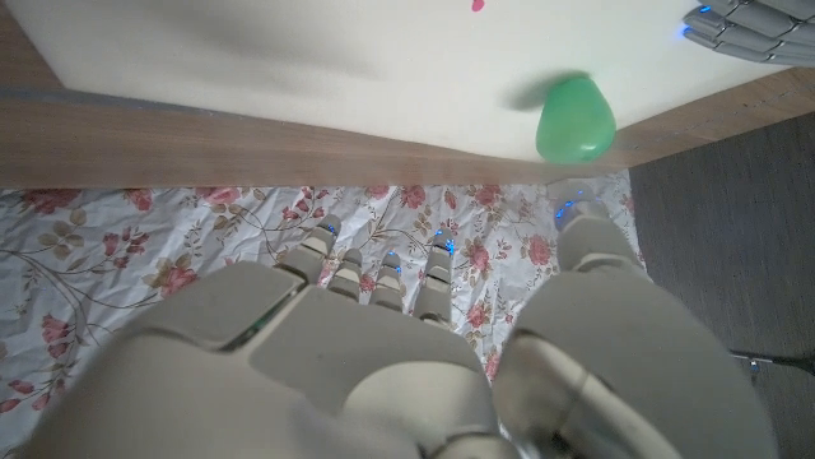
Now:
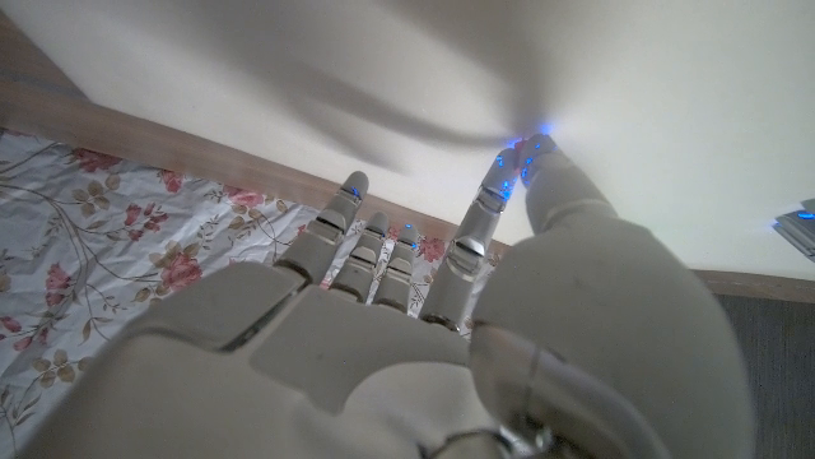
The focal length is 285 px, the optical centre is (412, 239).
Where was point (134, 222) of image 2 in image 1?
[115, 250]
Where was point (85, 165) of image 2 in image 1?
[42, 207]
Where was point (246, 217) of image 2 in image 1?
[228, 214]
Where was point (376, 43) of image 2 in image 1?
out of view
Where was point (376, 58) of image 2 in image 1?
out of view
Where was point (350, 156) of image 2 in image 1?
[330, 75]
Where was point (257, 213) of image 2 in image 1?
[238, 207]
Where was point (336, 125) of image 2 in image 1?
[316, 32]
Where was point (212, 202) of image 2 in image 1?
[189, 208]
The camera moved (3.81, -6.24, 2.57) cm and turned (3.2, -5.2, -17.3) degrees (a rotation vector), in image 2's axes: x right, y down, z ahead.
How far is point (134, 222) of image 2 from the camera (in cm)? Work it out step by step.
In image 1: (115, 250)
Lens distortion: small
With the camera's turn undone = (115, 250) rotated by (-3.2, 5.2, 17.3) degrees = (172, 187)
Parallax in x = 172 - 134 = 38 px
Pixels from centre = 172 - 412 = -240 px
Depth = (focal length * move right - pixels from centre * move ahead) / parallax = (285 * 3.81 - (-240) * 2.57) / 38 = (1085.85 - (-616.8)) / 38 = 1702.65 / 38 = 44.8 cm
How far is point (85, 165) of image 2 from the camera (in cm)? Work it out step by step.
In image 1: (42, 207)
Lens distortion: small
With the camera's turn undone = (42, 207) rotated by (-3.2, 5.2, 17.3) degrees = (128, 133)
Parallax in x = 128 - 85 = 43 px
Pixels from centre = 128 - 412 = -284 px
Depth = (focal length * move right - pixels from centre * move ahead) / parallax = (285 * 3.81 - (-284) * 2.57) / 43 = (1085.85 - (-729.88)) / 43 = 1815.73 / 43 = 42.2 cm
